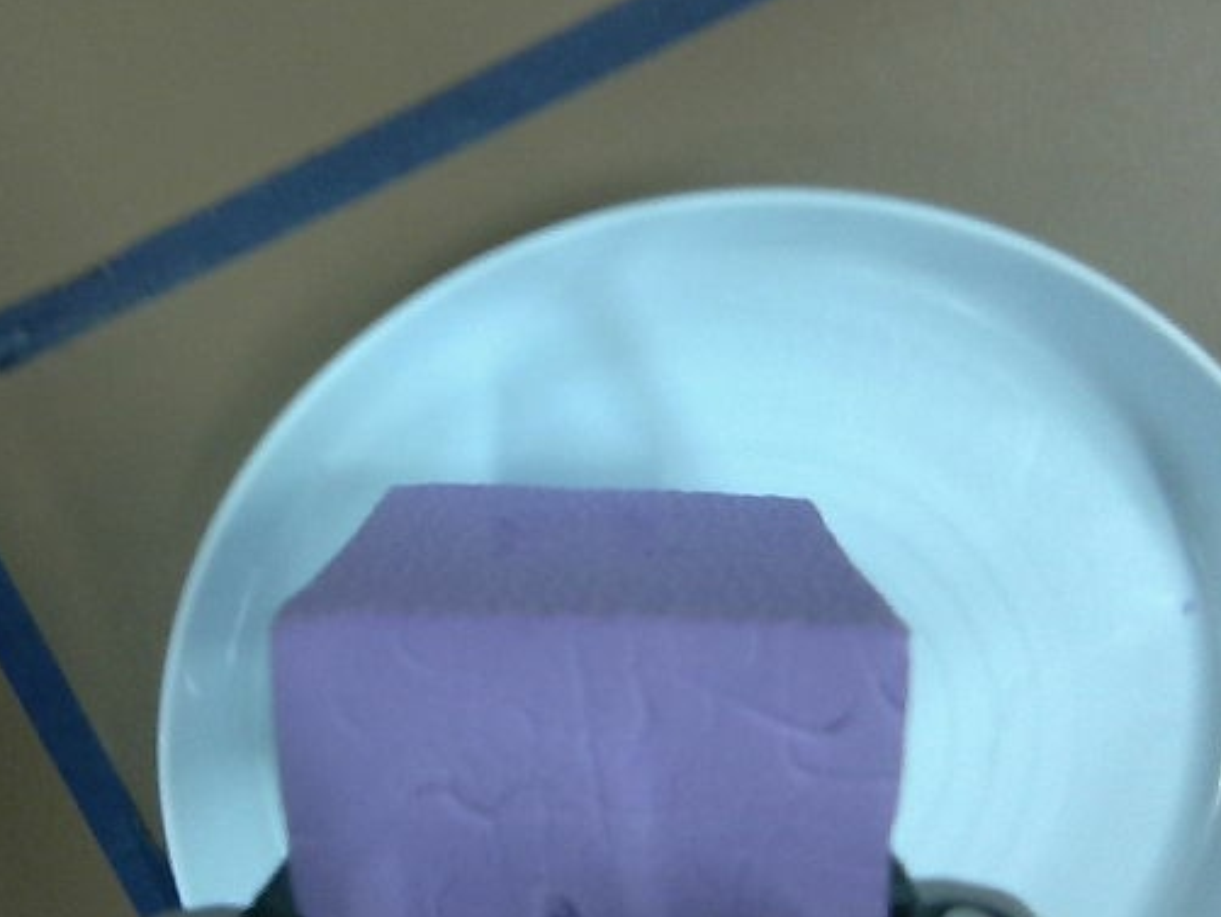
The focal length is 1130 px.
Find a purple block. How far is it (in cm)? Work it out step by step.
Position in the image: (597, 735)
Edge pixels: (278, 743), (903, 743)
Apparent size = 903 − 278 = 625 px
Real size ≈ 6.2 cm
Depth = focal length × real size / apparent size = 1130 × 6.2 / 625 = 11.2 cm
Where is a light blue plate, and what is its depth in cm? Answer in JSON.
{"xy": [1071, 565], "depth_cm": 18.9}
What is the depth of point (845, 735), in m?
0.110
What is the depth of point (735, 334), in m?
0.184
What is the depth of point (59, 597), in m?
0.199
